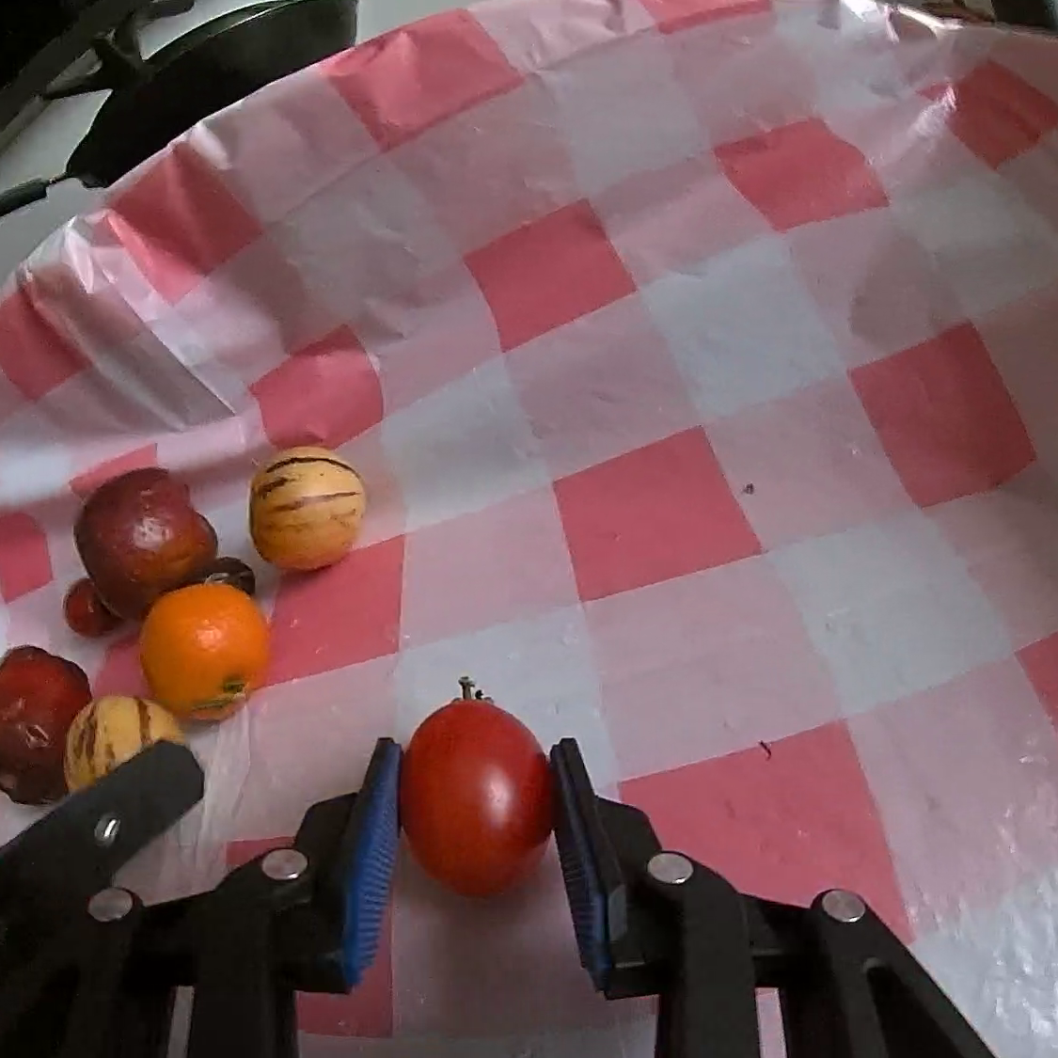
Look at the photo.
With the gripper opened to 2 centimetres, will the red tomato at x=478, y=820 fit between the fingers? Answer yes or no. No.
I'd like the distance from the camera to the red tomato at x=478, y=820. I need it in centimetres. 10.3 centimetres or so.
